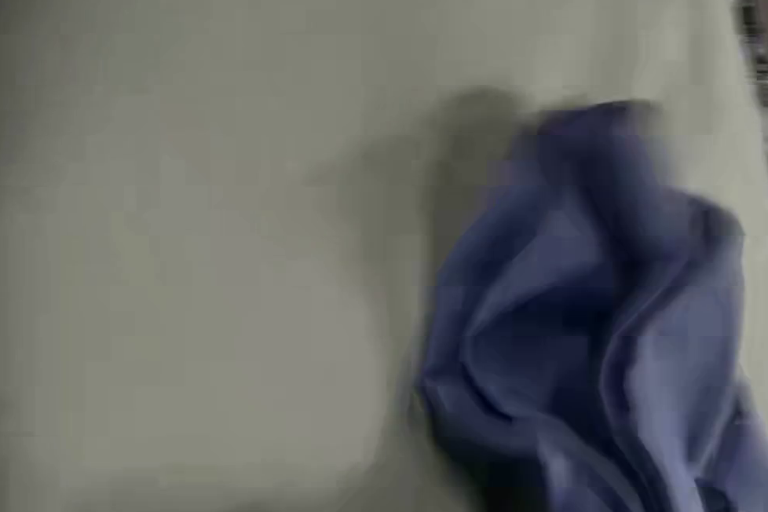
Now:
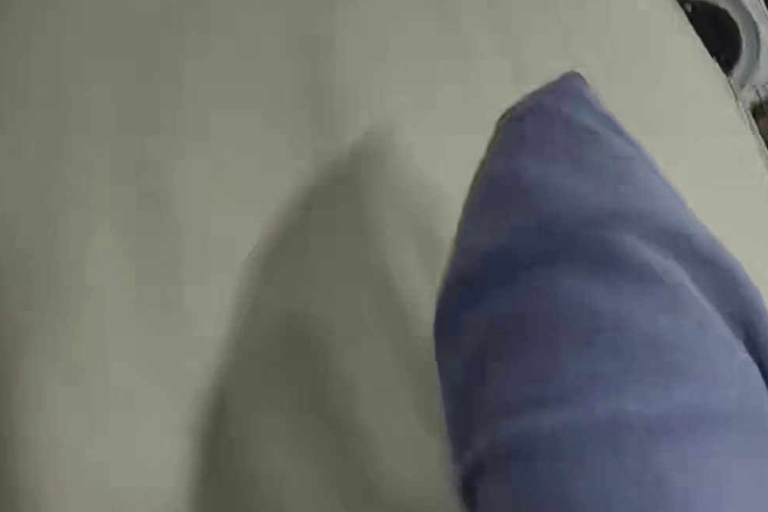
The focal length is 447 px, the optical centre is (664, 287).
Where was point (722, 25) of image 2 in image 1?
out of view
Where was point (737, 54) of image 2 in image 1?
out of view
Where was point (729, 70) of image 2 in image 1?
out of view
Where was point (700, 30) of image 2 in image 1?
out of view
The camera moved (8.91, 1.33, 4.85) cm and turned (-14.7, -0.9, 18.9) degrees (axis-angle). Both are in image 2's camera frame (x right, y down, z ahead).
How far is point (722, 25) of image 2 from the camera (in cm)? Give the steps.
Same point in image 1: out of view, so can't triangulate
Depth ≈ 124.0 cm
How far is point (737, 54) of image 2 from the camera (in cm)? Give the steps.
Same point in image 1: out of view, so can't triangulate
Depth ≈ 132.0 cm
